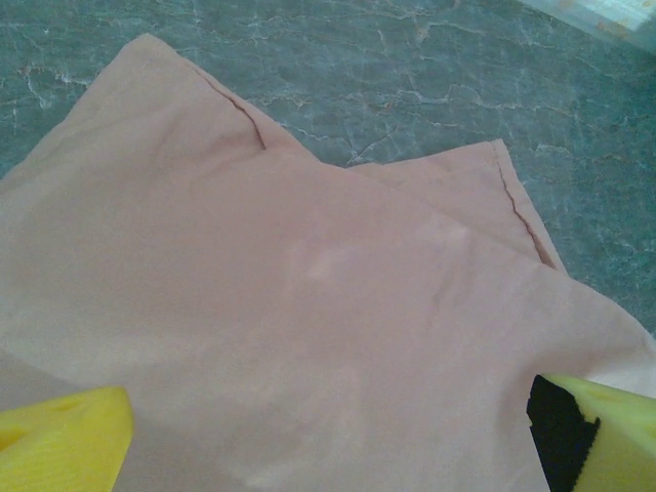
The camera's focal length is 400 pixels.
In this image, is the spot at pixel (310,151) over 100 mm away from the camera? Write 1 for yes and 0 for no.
1
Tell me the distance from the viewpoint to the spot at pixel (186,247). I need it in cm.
22.0 cm
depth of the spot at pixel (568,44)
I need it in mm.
388 mm
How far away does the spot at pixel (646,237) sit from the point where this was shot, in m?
0.359 m
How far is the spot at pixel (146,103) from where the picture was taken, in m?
0.239 m
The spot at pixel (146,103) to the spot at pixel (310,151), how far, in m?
0.104 m
